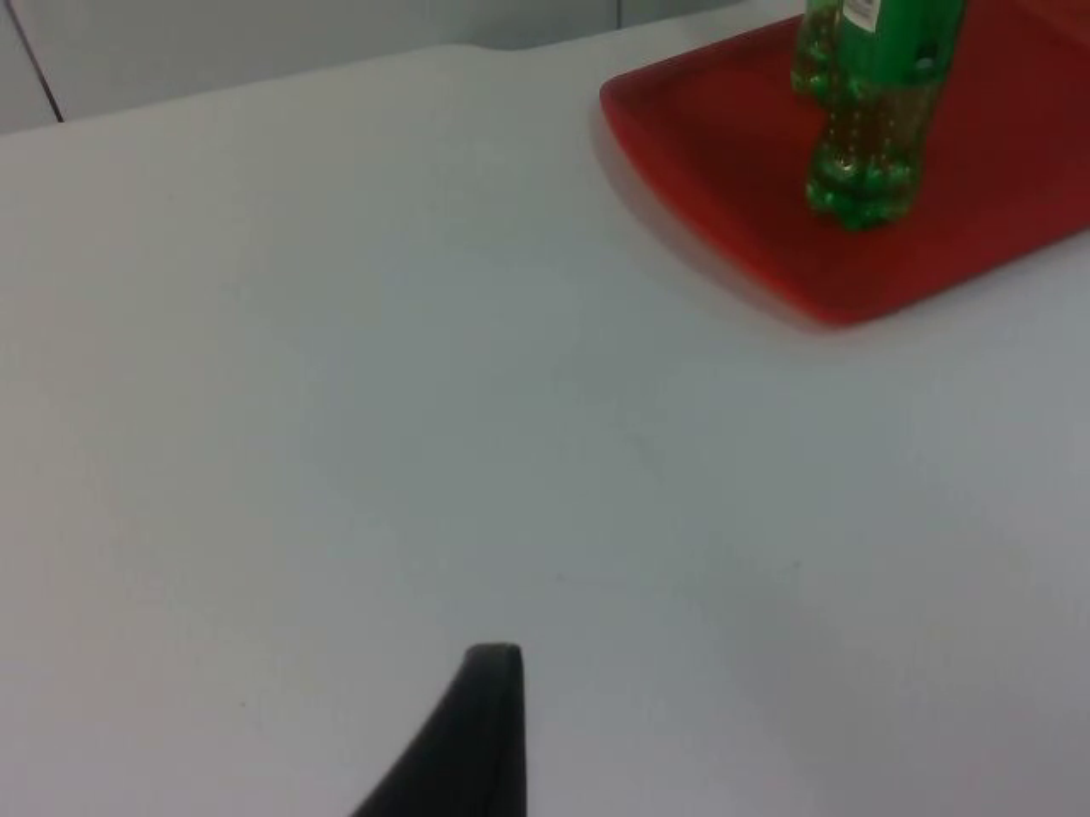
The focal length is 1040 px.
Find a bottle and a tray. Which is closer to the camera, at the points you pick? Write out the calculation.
Bottle: at (894, 43), depth ~ 50.6 cm
Tray: at (709, 123), depth ~ 66.7 cm
Depths: 50.6 < 66.7
Closer to the camera: bottle
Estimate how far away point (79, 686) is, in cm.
43.0
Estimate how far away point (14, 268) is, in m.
0.60
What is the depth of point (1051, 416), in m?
0.51
